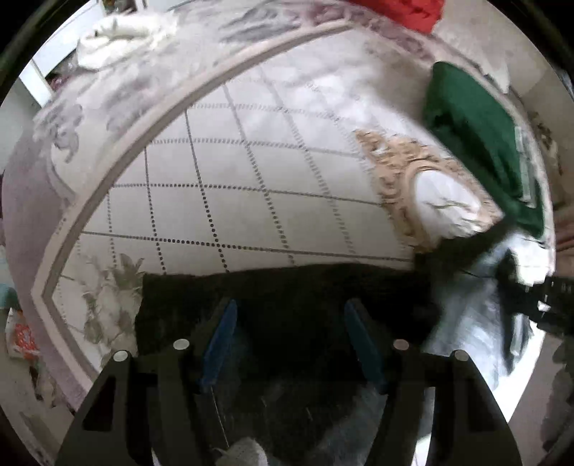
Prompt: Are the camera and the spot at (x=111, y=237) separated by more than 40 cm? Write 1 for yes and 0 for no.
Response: 0

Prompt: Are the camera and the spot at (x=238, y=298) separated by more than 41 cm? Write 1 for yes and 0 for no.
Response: 0

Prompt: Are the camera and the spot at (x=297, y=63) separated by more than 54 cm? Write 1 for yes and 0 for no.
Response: 0

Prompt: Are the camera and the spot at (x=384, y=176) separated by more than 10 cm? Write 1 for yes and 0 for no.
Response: 1

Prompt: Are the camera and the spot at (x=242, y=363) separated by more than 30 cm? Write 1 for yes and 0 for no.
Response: 0

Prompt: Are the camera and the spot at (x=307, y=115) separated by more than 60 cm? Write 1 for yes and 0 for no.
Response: 0

